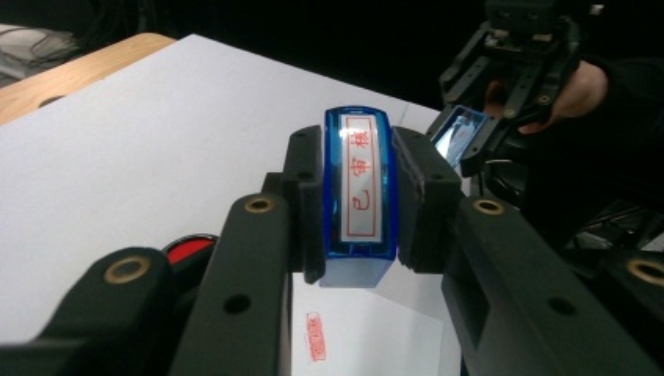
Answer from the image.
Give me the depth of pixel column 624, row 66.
Looks like 29.3 cm.
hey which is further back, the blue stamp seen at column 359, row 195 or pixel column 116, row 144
Pixel column 116, row 144 lies farther out.
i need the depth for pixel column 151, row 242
28.8 cm from the camera.
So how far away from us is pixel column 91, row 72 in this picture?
About 49.8 cm from the camera.
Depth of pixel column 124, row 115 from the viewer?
About 40.4 cm from the camera.
